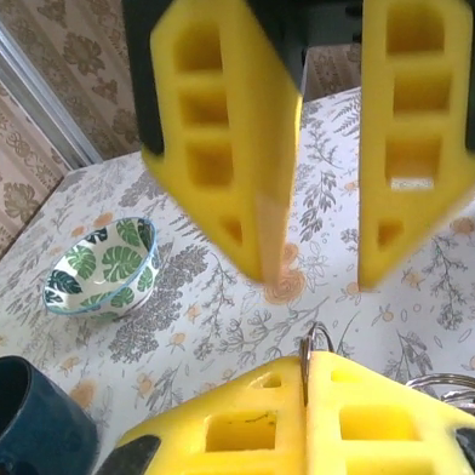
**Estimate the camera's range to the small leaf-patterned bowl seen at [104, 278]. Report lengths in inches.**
approx. 19.7 in

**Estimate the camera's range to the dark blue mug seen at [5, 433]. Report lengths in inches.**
approx. 11.3 in

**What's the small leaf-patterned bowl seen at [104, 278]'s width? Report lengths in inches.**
approx. 4.5 in

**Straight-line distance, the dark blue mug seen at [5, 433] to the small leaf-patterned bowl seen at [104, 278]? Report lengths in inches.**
approx. 8.8 in

